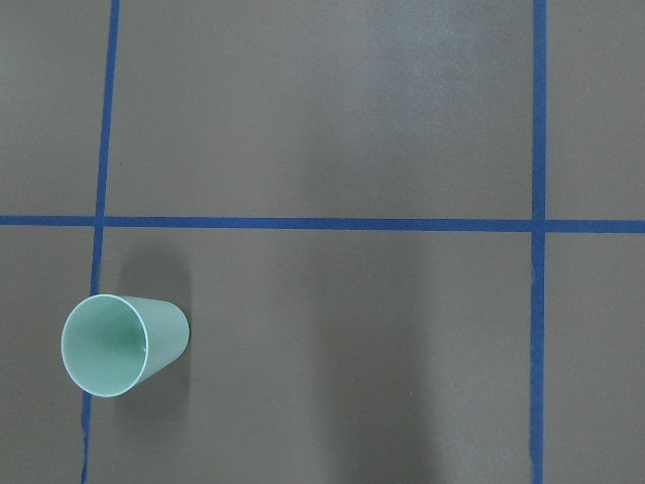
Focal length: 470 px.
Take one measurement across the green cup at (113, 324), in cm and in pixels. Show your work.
Actual span ≈ 7.6 cm
Edge pixels: (95, 295), (147, 377)
Apparent span = sqrt((147 - 95)^2 + (377 - 295)^2) = 97 px
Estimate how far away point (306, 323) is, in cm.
41.1
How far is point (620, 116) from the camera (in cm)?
36.9
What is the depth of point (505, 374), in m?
0.374
